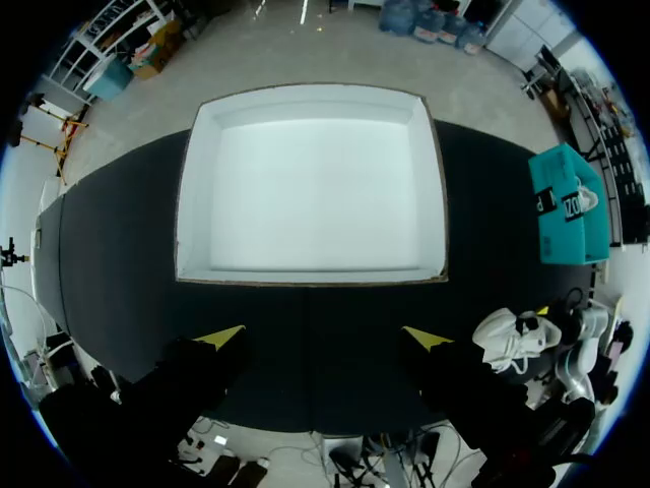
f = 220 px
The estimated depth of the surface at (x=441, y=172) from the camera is 25.4 cm.
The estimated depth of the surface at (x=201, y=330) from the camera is 35.2 cm.
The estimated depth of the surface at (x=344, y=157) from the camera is 35.1 cm.
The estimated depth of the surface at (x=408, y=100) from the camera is 26.8 cm.
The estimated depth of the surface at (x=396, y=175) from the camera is 35.0 cm.
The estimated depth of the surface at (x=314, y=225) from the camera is 35.1 cm.
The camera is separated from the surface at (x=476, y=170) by 35.0 cm.
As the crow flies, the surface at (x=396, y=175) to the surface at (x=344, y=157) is 9.7 cm.
